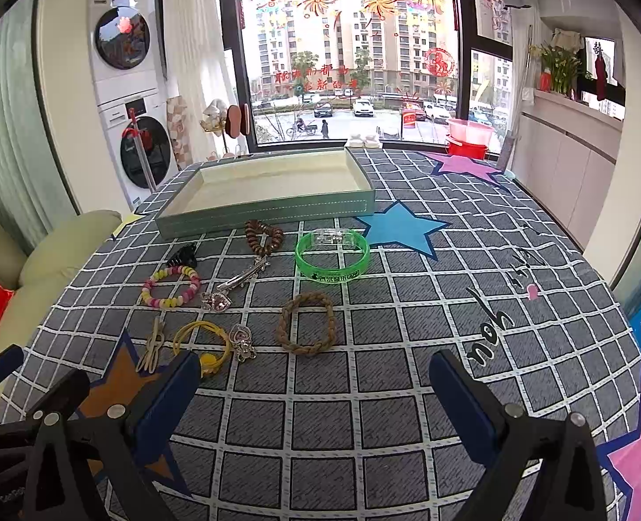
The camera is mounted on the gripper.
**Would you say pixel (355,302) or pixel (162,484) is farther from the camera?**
pixel (355,302)

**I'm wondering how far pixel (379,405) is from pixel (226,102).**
~220.5 cm

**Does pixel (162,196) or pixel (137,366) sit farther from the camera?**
pixel (162,196)

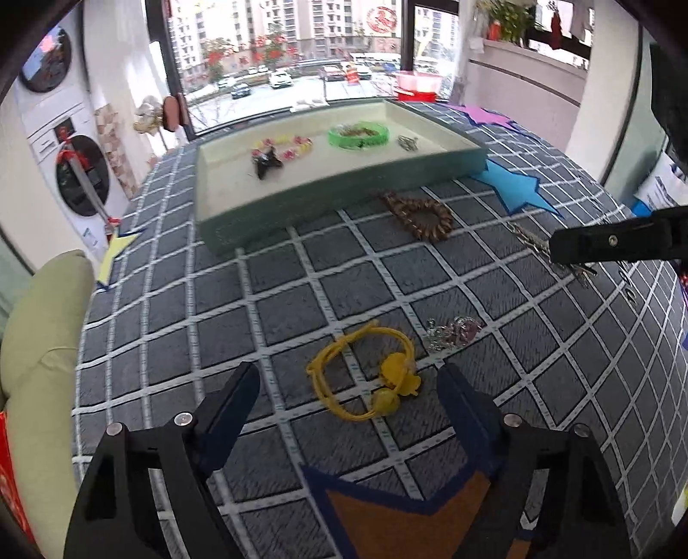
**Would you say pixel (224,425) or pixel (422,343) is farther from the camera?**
pixel (422,343)

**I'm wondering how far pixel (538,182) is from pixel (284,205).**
~30.6 cm

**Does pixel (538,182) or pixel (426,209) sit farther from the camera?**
pixel (538,182)

